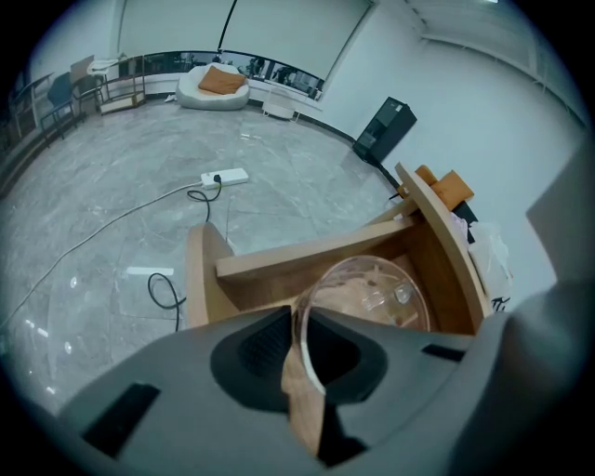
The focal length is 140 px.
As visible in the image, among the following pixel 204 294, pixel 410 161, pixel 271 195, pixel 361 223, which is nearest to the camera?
pixel 204 294

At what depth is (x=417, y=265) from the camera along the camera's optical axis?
0.643 feet

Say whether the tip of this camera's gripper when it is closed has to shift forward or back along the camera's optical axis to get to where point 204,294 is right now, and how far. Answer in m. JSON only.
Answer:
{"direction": "back", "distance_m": 0.029}

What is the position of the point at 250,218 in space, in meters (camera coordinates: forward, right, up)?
(0.560, -0.186, 0.082)

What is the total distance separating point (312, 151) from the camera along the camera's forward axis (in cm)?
123.8

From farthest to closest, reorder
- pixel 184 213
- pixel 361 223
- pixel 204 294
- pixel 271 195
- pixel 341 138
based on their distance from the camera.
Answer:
pixel 341 138 → pixel 361 223 → pixel 271 195 → pixel 184 213 → pixel 204 294

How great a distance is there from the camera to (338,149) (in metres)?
1.673

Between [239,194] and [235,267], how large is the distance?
22.98 inches

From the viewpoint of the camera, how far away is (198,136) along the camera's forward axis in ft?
2.458

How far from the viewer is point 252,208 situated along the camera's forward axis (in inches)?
23.27

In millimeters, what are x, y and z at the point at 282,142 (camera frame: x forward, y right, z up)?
(1096, -120, 851)

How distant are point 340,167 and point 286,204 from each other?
36.76 inches

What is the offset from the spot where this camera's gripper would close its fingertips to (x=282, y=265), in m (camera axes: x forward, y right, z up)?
(0.016, -0.020, 0.029)

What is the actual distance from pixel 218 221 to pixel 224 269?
18.38 inches

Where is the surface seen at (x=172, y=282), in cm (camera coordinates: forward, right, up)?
(33.2, -37.0, -13.0)

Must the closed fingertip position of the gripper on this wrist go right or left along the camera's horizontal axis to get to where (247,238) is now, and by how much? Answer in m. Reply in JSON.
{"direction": "left", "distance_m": 0.188}

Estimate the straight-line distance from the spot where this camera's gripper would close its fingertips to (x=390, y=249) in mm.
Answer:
185

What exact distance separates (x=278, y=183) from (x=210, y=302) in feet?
2.476

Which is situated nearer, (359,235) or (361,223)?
(359,235)

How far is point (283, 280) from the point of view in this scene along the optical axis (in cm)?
16.8

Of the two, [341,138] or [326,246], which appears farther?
[341,138]

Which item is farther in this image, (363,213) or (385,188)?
(385,188)

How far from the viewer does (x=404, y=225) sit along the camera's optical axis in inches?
6.20

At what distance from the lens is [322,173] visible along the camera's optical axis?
40.70 inches

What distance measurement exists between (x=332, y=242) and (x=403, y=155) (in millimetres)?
2515

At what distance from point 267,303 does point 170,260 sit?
1.373ft

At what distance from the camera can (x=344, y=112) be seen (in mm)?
1915
